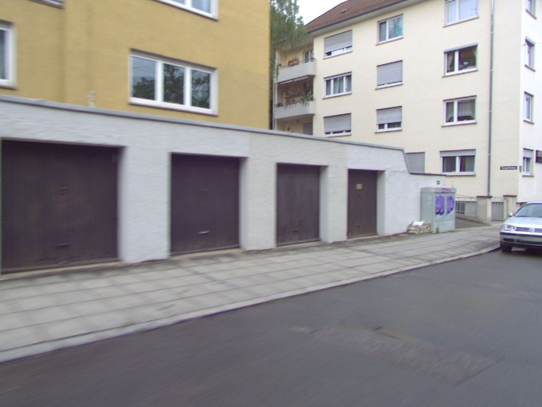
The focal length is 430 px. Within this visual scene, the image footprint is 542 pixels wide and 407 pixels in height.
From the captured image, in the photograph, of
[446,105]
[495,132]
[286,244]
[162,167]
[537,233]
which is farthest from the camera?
[446,105]

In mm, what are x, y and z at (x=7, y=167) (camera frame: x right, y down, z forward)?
(-4132, -542, 6239)

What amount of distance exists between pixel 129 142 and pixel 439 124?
23857mm

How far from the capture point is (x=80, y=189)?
7.16 metres

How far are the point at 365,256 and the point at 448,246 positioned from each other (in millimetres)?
3529

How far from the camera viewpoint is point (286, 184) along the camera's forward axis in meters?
11.1

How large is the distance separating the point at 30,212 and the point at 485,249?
11.6 meters

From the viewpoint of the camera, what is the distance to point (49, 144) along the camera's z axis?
6.69 m

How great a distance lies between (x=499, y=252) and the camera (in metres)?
12.5

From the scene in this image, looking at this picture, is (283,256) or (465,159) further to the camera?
(465,159)

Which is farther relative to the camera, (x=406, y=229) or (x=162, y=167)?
(x=406, y=229)

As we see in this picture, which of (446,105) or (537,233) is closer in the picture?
(537,233)

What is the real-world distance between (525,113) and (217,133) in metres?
21.7

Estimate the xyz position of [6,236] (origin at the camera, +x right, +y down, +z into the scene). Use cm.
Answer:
(-415, 51, 626)

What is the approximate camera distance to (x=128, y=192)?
7553 mm

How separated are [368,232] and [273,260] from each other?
19.0 ft

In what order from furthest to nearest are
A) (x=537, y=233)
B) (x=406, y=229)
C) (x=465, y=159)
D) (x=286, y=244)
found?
(x=465, y=159), (x=406, y=229), (x=537, y=233), (x=286, y=244)

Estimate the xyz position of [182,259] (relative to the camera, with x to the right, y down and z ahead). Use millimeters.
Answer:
(-1784, 1084, 8425)

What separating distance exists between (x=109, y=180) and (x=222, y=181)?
108 inches

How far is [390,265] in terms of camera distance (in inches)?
369

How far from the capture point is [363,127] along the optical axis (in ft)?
101

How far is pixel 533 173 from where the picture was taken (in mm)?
25782

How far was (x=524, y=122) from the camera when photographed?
24677 mm
